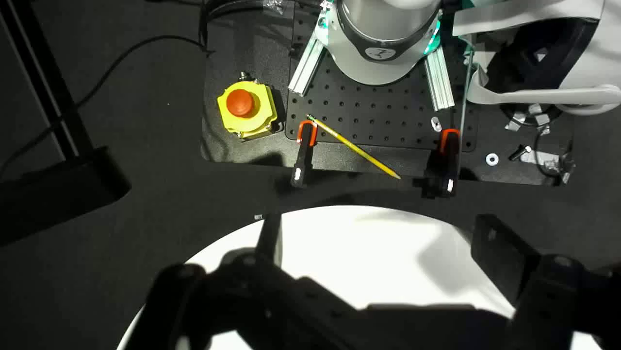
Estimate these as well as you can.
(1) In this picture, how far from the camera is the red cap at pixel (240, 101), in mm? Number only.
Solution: 543
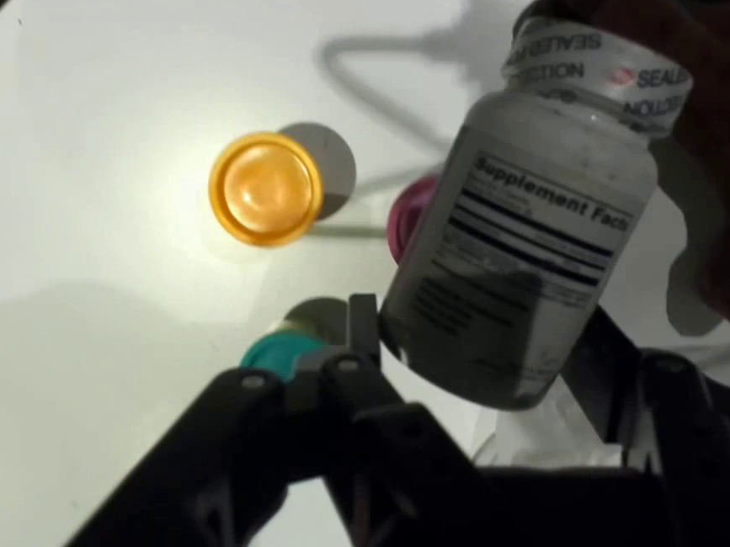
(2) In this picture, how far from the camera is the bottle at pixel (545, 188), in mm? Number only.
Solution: 114
